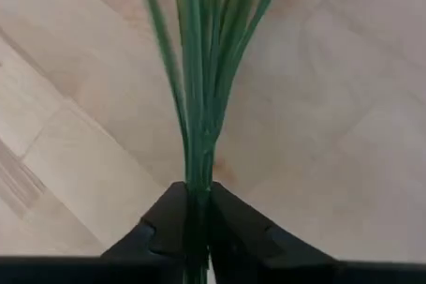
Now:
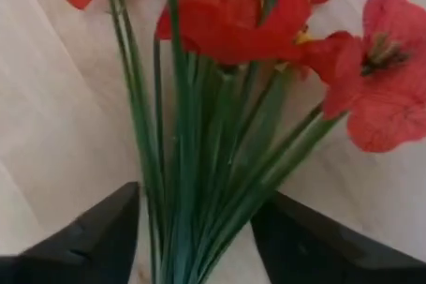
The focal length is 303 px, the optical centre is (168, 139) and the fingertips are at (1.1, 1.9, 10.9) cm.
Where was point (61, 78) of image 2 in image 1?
[110, 29]
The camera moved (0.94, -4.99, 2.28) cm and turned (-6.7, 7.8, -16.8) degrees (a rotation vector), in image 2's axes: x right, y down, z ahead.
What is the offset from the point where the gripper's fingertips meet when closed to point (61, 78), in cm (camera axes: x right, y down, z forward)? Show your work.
In image 1: (110, 29)
Lens distortion: small
Corrected for the turn = (110, 29) rotated by (6.7, -7.8, 16.8) degrees = (105, -36)
Disparity in y = -36 - 78 = -114 px
Pixels from centre = -36 - 139 = -175 px
Depth = (focal length * move down - pixels from centre * move ahead) / disparity = (303 * (-4.99) - (-175) * 2.28) / (-114) = (-1511.97 - (-399)) / (-114) = -1112.97 / (-114) = 9.8 cm
Right of the camera = (x - centre x) * depth / focal length = (61 - 168) * 9.8 / 303 = -3.5 cm
Down from the camera = (y - centre y) * depth / focal length = (78 - 139) * 9.8 / 303 = -2.0 cm
Offset = (right, down, depth) - fingertips = (-3.5, -2.0, 9.8) - (1.1, 1.9, 10.9) = (-4.6, -3.9, -1.1) cm
Between the fingers? no
